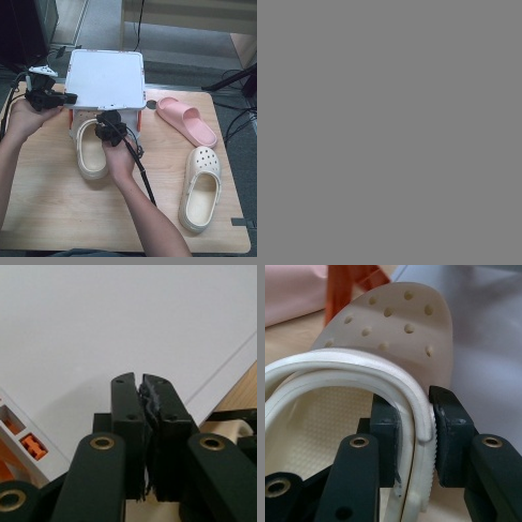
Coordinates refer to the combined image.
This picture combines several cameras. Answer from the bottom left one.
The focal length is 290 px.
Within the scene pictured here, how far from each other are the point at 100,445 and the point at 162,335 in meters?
0.084

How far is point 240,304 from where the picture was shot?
170 millimetres

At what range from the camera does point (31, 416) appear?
0.102m

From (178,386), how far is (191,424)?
4.8 cm

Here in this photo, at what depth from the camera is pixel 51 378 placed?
0.114m

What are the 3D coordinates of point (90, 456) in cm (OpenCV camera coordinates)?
(-0.9, 1.5, 6.7)

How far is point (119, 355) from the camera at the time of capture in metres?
0.128

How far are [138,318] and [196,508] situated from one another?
3.85 inches

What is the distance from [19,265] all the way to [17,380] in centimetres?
7.5

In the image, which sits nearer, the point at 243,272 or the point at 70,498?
the point at 70,498

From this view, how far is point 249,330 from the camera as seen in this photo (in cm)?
15.8

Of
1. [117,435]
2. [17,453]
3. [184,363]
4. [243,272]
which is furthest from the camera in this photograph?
[243,272]

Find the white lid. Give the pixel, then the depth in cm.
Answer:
(94, 316), 13.9 cm

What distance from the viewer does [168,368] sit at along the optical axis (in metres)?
0.130

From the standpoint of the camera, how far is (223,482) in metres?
0.060

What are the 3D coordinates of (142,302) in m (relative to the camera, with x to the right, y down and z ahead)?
(0.007, -0.048, 0.152)

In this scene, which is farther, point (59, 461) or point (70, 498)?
point (59, 461)

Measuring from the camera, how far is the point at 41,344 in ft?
0.399
